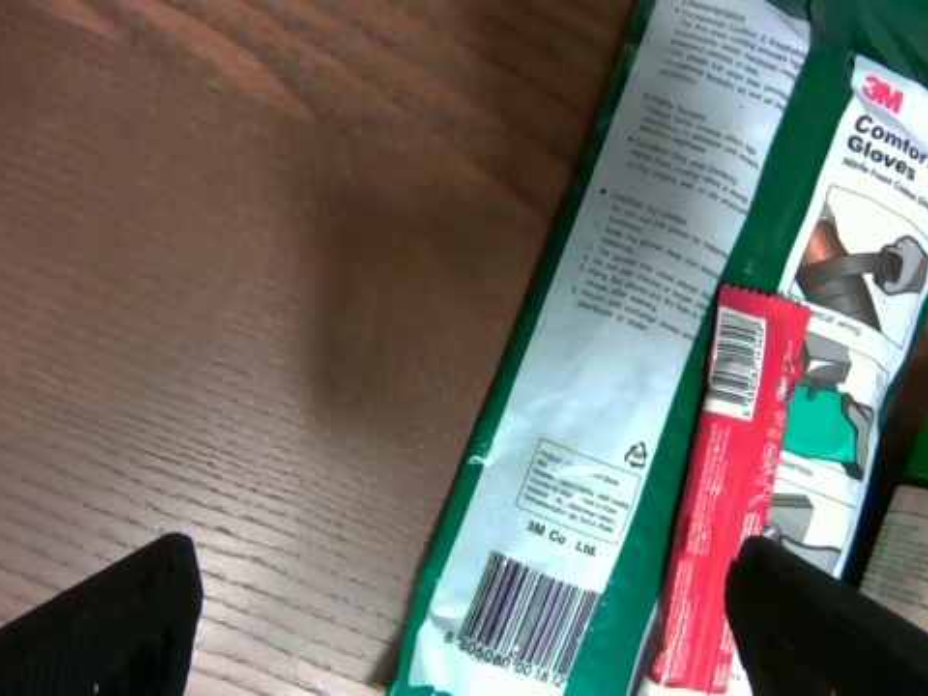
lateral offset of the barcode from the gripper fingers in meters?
0.015 m right
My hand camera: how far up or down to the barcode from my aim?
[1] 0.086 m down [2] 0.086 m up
1
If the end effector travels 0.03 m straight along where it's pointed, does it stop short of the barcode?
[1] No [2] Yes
2
